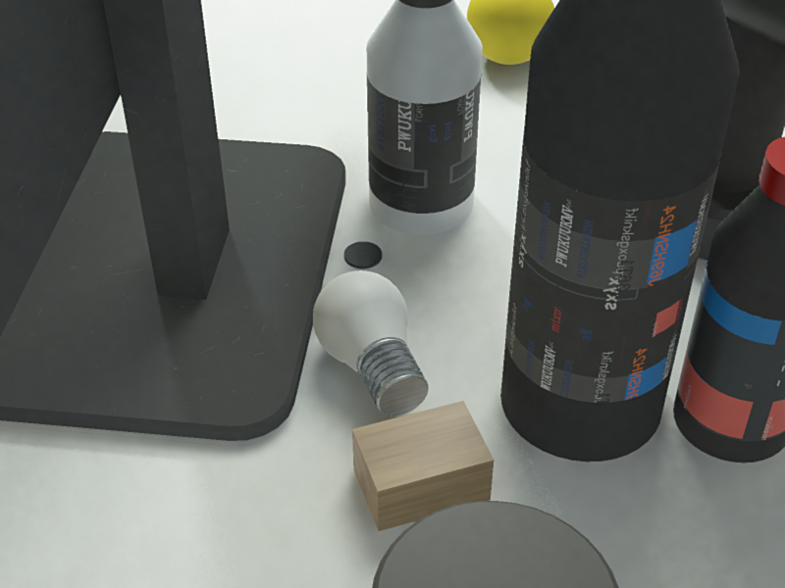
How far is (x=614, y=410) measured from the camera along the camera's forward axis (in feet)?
1.709

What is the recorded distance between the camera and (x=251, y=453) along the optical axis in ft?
1.798

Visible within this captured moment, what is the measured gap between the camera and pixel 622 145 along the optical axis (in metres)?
0.425

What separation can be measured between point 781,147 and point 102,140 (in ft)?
1.316

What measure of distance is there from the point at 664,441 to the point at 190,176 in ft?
0.818

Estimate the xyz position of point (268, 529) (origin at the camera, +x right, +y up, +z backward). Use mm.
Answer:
(-53, -101, -517)

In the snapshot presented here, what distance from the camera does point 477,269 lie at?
638mm

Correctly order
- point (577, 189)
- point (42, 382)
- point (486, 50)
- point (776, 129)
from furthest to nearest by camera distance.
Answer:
point (486, 50) > point (776, 129) > point (42, 382) > point (577, 189)

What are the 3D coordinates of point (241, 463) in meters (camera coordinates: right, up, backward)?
(-0.068, -0.076, -0.544)

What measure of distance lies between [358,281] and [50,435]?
0.519 feet

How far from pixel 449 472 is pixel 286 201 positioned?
0.219m

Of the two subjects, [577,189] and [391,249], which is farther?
[391,249]

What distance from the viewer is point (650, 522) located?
0.519 meters

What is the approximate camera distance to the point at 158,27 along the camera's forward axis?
1.647ft

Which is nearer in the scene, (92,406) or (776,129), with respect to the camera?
(92,406)

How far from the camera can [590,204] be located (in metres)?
0.447

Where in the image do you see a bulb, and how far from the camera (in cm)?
[371, 338], 55.1 cm

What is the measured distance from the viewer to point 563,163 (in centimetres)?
44.3
